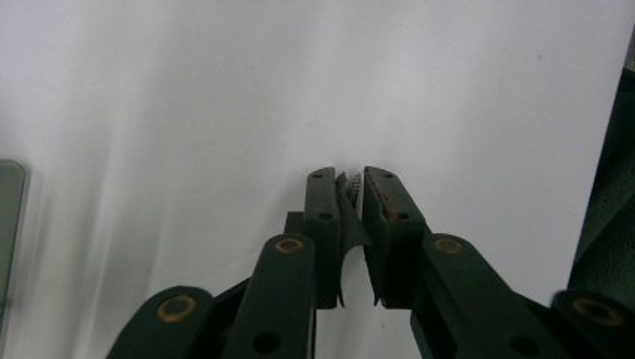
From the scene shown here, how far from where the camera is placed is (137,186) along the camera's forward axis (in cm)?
10.6

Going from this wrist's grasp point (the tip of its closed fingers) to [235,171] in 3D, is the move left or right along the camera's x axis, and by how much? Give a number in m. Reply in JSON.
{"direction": "left", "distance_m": 0.037}

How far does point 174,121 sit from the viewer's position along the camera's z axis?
0.10m

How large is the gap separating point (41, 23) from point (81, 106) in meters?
0.03

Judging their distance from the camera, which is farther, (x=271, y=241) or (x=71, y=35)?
(x=71, y=35)

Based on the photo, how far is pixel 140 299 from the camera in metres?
0.11

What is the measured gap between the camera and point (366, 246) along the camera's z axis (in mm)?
89

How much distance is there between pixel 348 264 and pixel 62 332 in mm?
99

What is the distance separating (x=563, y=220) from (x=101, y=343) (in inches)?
6.49

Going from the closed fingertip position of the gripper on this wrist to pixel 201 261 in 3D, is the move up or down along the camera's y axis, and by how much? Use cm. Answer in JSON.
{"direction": "down", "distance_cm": 2.0}

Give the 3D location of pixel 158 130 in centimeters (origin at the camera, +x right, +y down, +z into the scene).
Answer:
(-5.2, -1.6, 10.5)

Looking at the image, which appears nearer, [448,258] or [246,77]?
[448,258]

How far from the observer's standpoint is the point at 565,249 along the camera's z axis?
11.3 centimetres

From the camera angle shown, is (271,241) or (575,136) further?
(575,136)

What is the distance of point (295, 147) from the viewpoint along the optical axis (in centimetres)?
10.7

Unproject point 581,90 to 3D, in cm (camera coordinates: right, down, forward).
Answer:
(9.0, -3.0, 11.0)

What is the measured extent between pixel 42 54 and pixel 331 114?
9.3 cm

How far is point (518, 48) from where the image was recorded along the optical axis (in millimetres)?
108

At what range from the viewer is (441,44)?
10.7 cm

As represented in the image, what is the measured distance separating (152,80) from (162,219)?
4.5cm

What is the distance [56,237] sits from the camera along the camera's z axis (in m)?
0.11

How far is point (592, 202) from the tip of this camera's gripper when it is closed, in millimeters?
147

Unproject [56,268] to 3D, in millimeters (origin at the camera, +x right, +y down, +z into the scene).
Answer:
(-87, 29, 107)

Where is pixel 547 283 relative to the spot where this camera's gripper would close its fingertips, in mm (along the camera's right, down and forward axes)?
(71, 29, 0)
